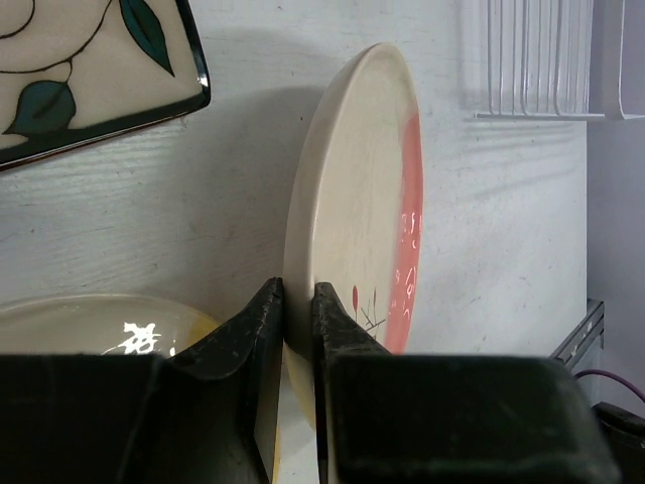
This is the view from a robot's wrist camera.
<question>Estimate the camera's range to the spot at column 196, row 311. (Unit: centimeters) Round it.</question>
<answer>20</answer>
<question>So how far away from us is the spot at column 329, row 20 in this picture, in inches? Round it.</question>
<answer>10</answer>
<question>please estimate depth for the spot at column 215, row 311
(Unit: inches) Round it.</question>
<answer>9</answer>
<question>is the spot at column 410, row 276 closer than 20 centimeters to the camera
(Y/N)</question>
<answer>N</answer>
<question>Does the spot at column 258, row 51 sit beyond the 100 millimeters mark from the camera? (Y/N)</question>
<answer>Y</answer>
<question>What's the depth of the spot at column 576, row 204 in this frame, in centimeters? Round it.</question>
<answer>58</answer>
